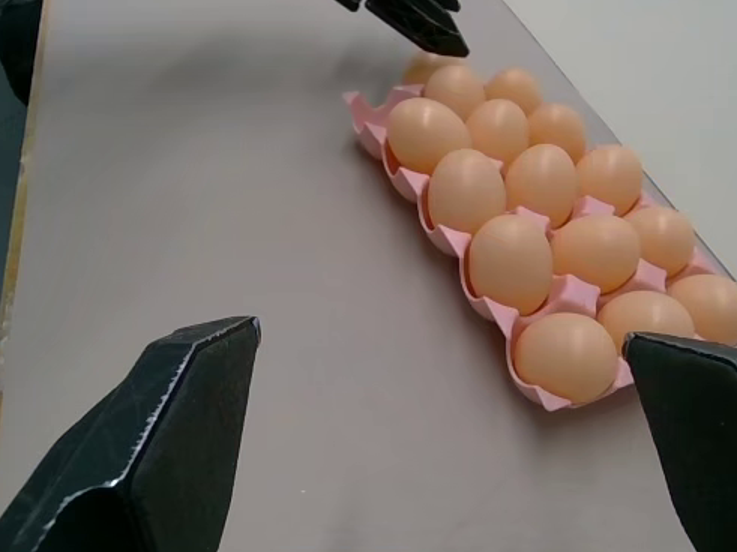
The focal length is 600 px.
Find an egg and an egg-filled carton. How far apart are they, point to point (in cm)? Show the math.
Egg: pixel (509, 254), depth ≈ 26.6 cm
Egg-filled carton: pixel (572, 294), depth ≈ 27.1 cm
Offset in the image plane ≈ 3.5 cm
Depth offset = 27.1 - 26.6 = 0.5 cm
Total distance = sqrt(offset in the image plane^2 + depth offset^2) = sqrt(3.5^2 + 0.5^2) = 3.5 cm
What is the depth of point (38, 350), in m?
0.233
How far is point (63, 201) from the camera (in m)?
0.288
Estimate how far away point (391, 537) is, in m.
0.209
